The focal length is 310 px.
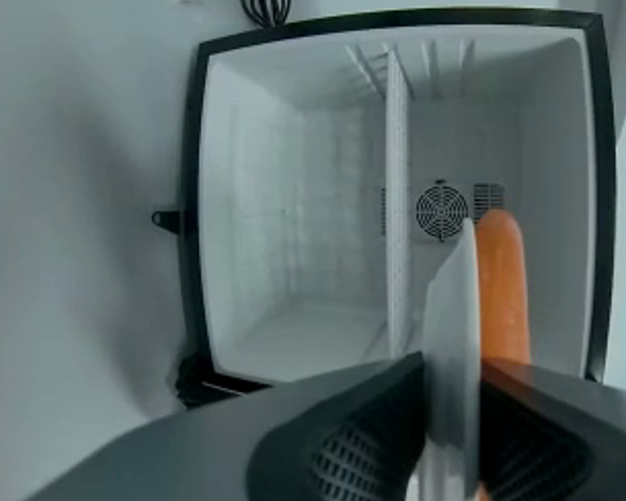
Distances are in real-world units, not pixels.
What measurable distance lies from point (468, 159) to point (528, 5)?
1.489ft

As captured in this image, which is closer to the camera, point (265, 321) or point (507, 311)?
point (507, 311)

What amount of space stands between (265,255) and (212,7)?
0.371 metres

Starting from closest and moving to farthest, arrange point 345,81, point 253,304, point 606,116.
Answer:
point 606,116 → point 345,81 → point 253,304

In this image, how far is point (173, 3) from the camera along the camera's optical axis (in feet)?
1.120

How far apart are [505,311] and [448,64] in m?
0.310

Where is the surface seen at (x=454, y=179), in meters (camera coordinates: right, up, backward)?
(0.211, 0.107, -0.429)

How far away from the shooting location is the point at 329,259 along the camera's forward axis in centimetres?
52.9

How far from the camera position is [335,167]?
1.660ft

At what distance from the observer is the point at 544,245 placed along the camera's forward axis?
304mm

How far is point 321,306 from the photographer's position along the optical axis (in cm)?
54.6

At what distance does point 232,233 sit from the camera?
1.351ft

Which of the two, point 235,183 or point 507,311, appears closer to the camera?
point 507,311

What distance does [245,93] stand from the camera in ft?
1.309

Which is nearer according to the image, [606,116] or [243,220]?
[606,116]

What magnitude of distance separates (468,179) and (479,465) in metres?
0.423

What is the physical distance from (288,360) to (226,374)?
7.6 cm

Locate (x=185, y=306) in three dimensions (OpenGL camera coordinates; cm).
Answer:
(-16.2, -7.2, -41.6)

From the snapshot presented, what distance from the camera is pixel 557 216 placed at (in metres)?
0.263

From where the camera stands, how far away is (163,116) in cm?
36.8

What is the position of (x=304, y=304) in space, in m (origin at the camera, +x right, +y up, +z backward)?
(-0.015, -0.092, -0.552)

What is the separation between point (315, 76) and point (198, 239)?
242mm

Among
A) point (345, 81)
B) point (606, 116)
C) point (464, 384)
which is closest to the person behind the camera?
point (464, 384)
